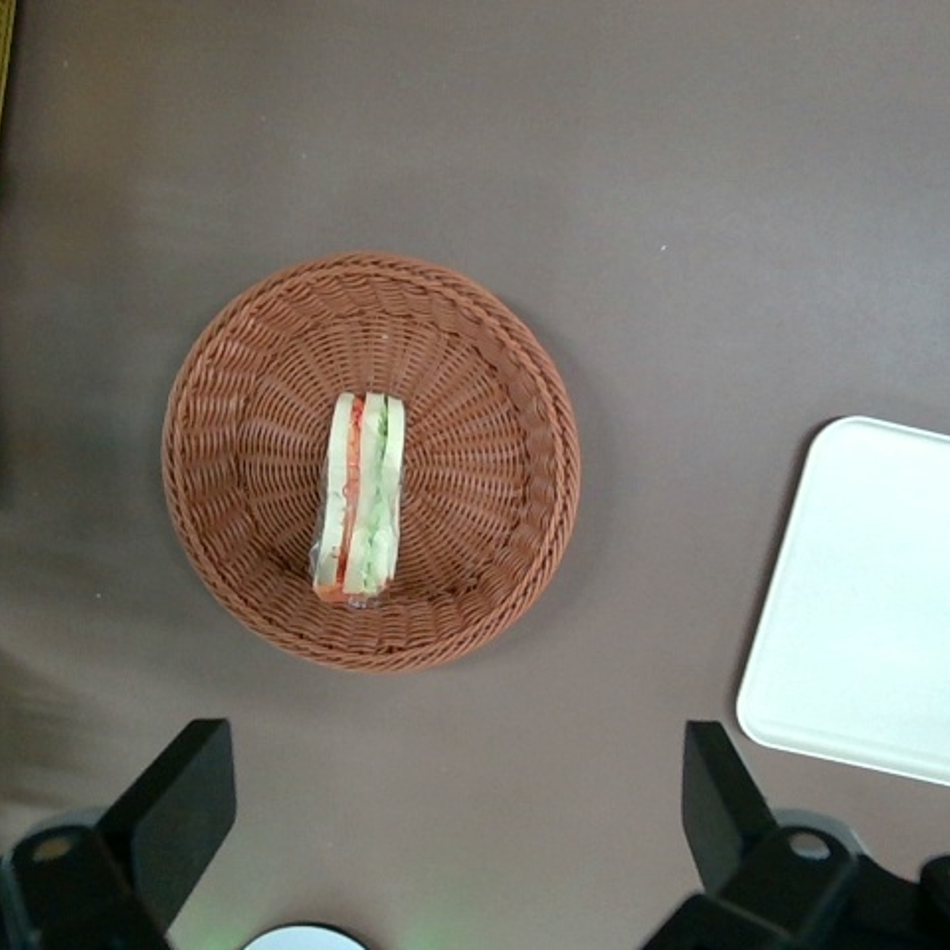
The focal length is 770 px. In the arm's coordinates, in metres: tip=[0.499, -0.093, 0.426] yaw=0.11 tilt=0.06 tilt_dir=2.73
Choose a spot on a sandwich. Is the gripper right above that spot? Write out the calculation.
Sandwich: pixel (355, 555)
Going straight down, the gripper lands at: (530, 481)
Error right in the image ≈ -0.108 m
Error up in the image ≈ -0.034 m
Image right, in the arm's axes = (cos(yaw), sin(yaw)) = (cos(0.11), sin(0.11)) = (0.994, 0.110)
Image up, in the arm's axes = (-sin(yaw), cos(yaw)) = (-0.110, 0.994)
Move = error right × image right + error up × image up = -0.108 × (0.994, 0.110) + (-0.034) × (-0.110, 0.994) = (-0.104, -0.046) m
Goal = tip + move = (0.499, -0.093) + (-0.104, -0.046) = (0.395, -0.139) m
Distance to move = √((-0.104)² + (-0.046)²) = 0.114 m
Lined up (within 0.02 m)? 0.114 ≥ 0.02, so no
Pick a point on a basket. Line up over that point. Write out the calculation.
Basket: pixel (404, 327)
Going straight down, the gripper lands at: (530, 481)
Error right in the image ≈ -0.089 m
Error up in the image ≈ 0.112 m
Image right, in the arm's axes = (cos(yaw), sin(yaw)) = (cos(0.11), sin(0.11)) = (0.994, 0.110)
Image up, in the arm's axes = (-sin(yaw), cos(yaw)) = (-0.110, 0.994)
Move = error right × image right + error up × image up = -0.089 × (0.994, 0.110) + 0.112 × (-0.110, 0.994) = (-0.101, 0.102) m
Goal = tip + move = (0.499, -0.093) + (-0.101, 0.102) = (0.398, 0.009) m
Distance to move = √((-0.101)² + 0.102²) = 0.144 m
Lined up already (within 0.02 m)? 0.144 ≥ 0.02, so no
